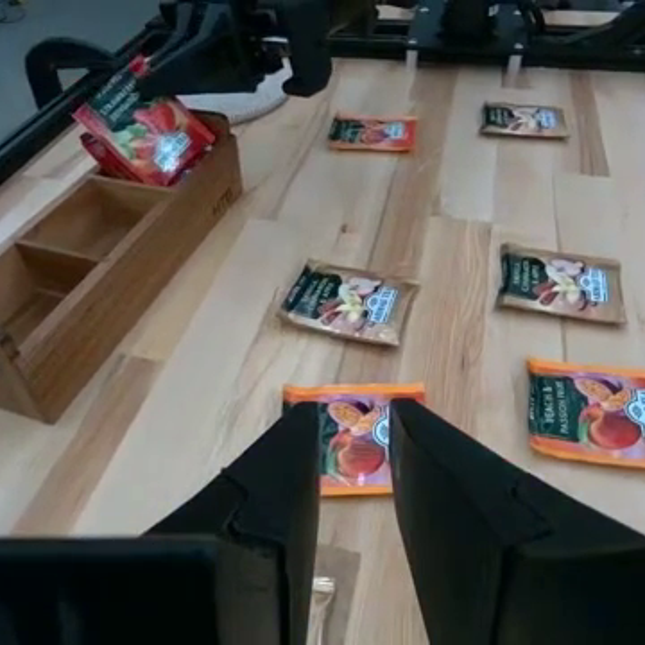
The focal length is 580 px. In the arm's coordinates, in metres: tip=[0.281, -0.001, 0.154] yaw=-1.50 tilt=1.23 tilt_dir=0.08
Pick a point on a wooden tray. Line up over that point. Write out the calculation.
Wooden tray: at (111, 269)
Spot straight below the gripper: below the image
Error right in the image ≈ -0.121 m
Error up in the image ≈ 0.200 m
Image right, in the arm's axes = (cos(yaw), sin(yaw)) = (cos(-1.50), sin(-1.50)) = (0.071, -0.997)
Image up, in the arm's axes = (-sin(yaw), cos(yaw)) = (0.997, 0.071)
Move = error right × image right + error up × image up = -0.121 × (0.071, -0.997) + 0.200 × (0.997, 0.071) = (0.191, 0.135) m
Target = tip + move = (0.281, -0.001) + (0.191, 0.135) = (0.472, 0.134) m
Length of the move = √(0.191² + 0.135²) = 0.234 m
Already lined up (within 0.02 m)? 0.234 ≥ 0.02, so no
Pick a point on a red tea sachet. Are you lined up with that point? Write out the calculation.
Red tea sachet: at (151, 133)
Spot straight below the gripper: below the image
Error right in the image ≈ -0.118 m
Error up in the image ≈ 0.316 m
Image right, in the arm's axes = (cos(yaw), sin(yaw)) = (cos(-1.50), sin(-1.50)) = (0.071, -0.997)
Image up, in the arm's axes = (-sin(yaw), cos(yaw)) = (0.997, 0.071)
Move = error right × image right + error up × image up = -0.118 × (0.071, -0.997) + 0.316 × (0.997, 0.071) = (0.307, 0.140) m
Target = tip + move = (0.281, -0.001) + (0.307, 0.140) = (0.588, 0.139) m
Length of the move = √(0.307² + 0.140²) = 0.337 m
Lined up (within 0.02 m)? 0.337 ≥ 0.02, so no
